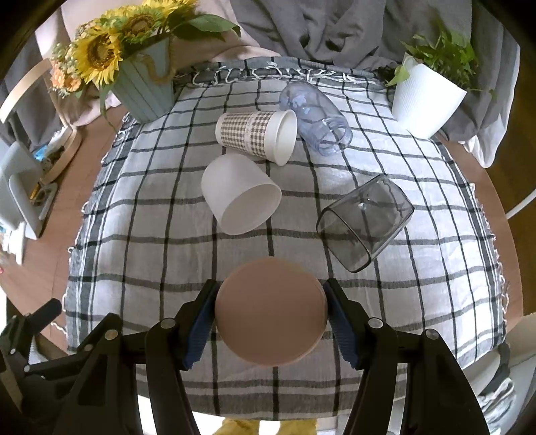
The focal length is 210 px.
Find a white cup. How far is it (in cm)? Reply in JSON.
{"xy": [241, 195], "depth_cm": 17.0}
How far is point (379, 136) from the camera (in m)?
0.300
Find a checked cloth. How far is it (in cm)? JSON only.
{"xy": [149, 240], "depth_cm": 22.0}
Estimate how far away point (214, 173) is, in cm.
19.0
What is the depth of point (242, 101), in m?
0.336
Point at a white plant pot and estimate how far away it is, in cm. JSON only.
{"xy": [417, 98], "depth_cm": 24.4}
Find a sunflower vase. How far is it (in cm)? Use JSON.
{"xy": [144, 82], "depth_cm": 23.6}
